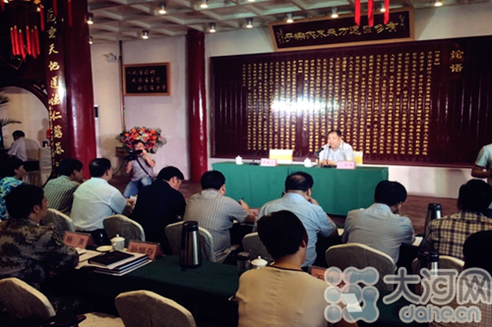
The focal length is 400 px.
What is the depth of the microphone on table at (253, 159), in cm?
543.4
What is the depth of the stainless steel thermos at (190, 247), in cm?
210.2
